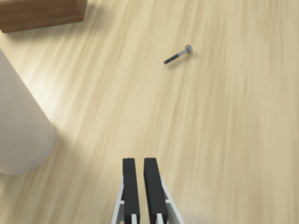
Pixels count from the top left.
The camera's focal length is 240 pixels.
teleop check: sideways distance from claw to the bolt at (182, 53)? 3.8 centimeters right.
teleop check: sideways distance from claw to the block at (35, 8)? 8.6 centimeters left.
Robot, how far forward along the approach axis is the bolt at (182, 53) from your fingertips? Around 8.9 centimeters.
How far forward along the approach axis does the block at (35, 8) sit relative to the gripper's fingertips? Around 15.5 centimeters.
